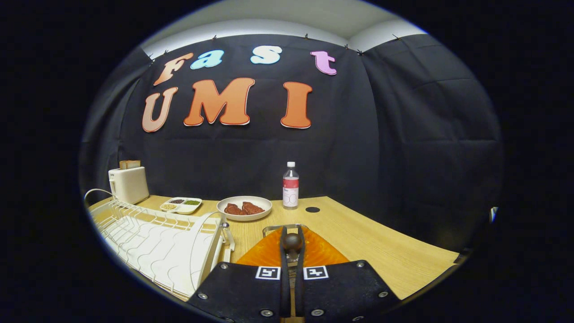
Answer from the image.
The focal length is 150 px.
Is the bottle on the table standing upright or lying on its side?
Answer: The bottle is standing upright.
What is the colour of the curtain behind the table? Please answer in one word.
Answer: Black
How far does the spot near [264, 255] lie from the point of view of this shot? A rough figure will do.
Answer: 9 centimetres
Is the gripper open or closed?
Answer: Closed or nearly closed.
